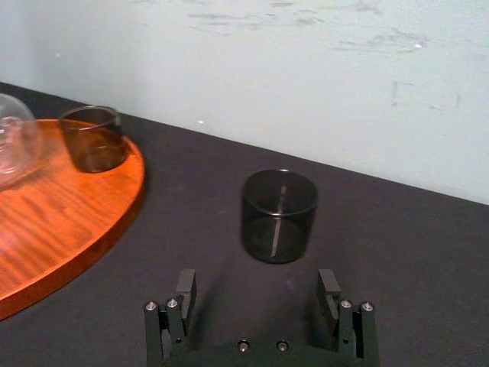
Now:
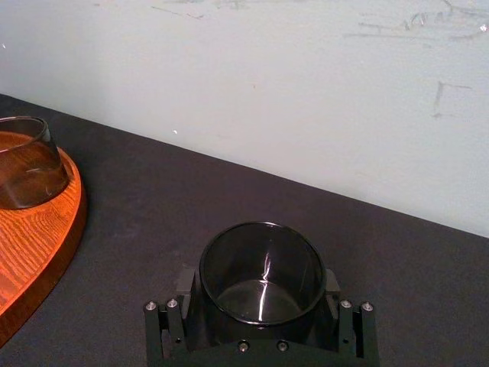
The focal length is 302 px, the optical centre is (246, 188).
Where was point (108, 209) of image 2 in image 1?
[159, 174]
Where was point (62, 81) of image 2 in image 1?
[108, 83]
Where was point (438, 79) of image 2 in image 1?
[393, 78]
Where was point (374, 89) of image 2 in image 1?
[351, 86]
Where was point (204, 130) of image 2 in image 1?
[225, 119]
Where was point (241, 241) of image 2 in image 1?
[265, 180]
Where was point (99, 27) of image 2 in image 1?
[146, 41]
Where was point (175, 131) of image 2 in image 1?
[200, 122]
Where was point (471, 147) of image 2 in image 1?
[418, 126]
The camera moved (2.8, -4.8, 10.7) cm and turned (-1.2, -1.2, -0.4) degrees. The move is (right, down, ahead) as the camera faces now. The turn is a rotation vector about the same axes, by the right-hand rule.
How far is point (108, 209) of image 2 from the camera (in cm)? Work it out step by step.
Match in image 1: (159, 174)
Lens distortion: small
Without the rotation = (159, 174) rotated by (1.2, 1.2, 0.4) degrees = (166, 167)
Shift in x = 166 − 108 = 58 px
Pixels from centre = 166 − 246 = -80 px
Depth = (focal length × move right − pixels from centre × move ahead) ÷ shift = (302 × 2.8 − (-80) × 10.7) ÷ 58 = (845.6 − (-856)) ÷ 58 = 1701.6 ÷ 58 = 29.3 cm
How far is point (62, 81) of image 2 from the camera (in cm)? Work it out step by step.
Match in image 1: (108, 83)
Lens distortion: small
Without the rotation = (108, 83) rotated by (1.2, 1.2, 0.4) degrees = (115, 76)
Shift in x = 115 − 62 = 53 px
Pixels from centre = 115 − 246 = -131 px
Depth = (focal length × move right − pixels from centre × move ahead) ÷ shift = (302 × 2.8 − (-131) × 10.7) ÷ 53 = (845.6 − (-1401.7)) ÷ 53 = 2247.3 ÷ 53 = 42.4 cm
